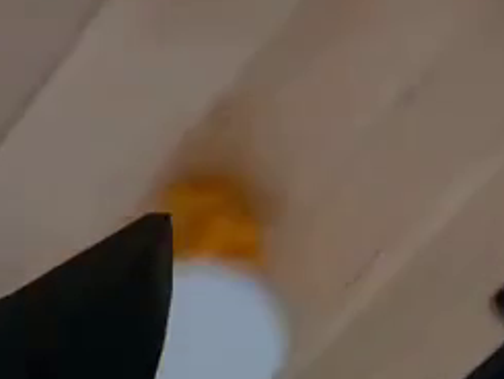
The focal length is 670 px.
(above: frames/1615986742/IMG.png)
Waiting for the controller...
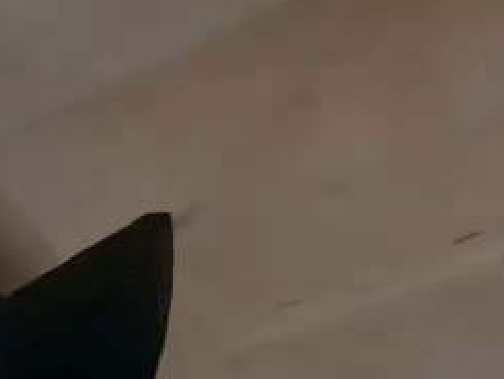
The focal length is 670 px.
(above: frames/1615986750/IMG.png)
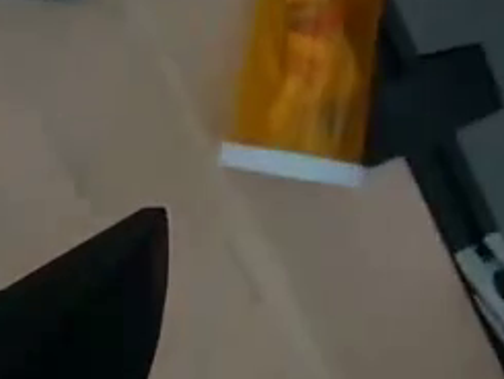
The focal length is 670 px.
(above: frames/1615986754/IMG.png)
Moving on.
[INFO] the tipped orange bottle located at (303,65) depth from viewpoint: 19.6 centimetres
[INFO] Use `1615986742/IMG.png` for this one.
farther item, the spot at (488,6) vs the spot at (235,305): The spot at (488,6)
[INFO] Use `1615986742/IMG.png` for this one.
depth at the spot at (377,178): 23.7 centimetres
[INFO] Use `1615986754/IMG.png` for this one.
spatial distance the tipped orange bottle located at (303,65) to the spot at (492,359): 13.8 centimetres
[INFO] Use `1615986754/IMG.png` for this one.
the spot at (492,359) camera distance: 25.3 centimetres
